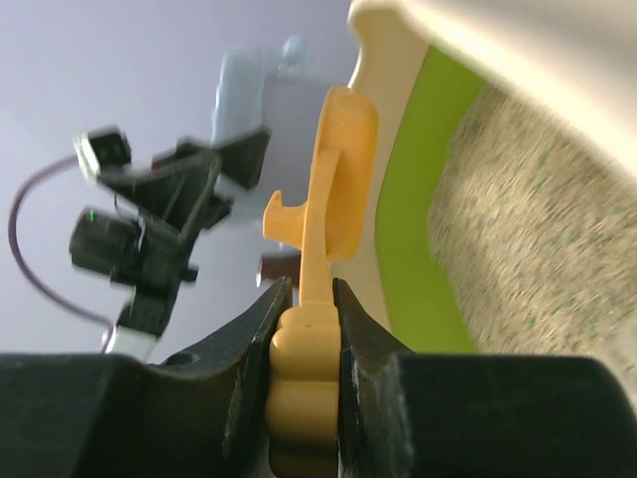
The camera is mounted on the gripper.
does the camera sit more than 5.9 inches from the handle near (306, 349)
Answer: no
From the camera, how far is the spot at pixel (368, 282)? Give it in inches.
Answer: 15.2
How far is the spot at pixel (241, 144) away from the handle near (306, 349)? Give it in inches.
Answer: 13.9
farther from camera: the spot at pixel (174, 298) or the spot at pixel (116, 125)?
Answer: spot at pixel (116, 125)
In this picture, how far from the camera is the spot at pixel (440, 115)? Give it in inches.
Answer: 14.5
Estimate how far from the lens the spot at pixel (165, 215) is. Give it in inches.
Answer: 13.8
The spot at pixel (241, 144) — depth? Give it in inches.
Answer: 16.2
